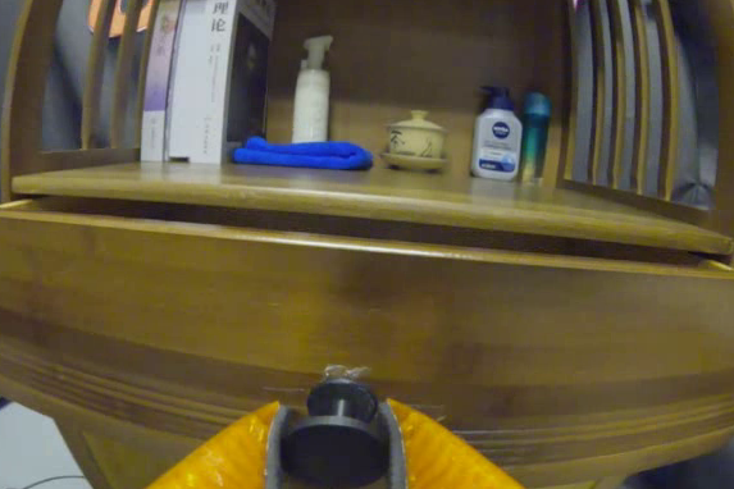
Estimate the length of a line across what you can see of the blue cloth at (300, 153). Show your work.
Physical size ≈ 14.1 cm
Opposite edges: (235, 150), (371, 157)
Size in the image = √((371 - 235)² + (157 - 150)²) = 136 px
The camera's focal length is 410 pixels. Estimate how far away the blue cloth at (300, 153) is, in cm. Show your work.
Distance = focal length · physical size / size in the image = 410 · 14.1 / 136 = 42.5 cm
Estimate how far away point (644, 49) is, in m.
0.272
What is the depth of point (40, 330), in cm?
16.3
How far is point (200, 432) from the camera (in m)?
0.164
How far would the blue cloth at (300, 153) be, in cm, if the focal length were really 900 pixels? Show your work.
Distance = focal length · physical size / size in the image = 900 · 14.1 / 136 = 93.3 cm
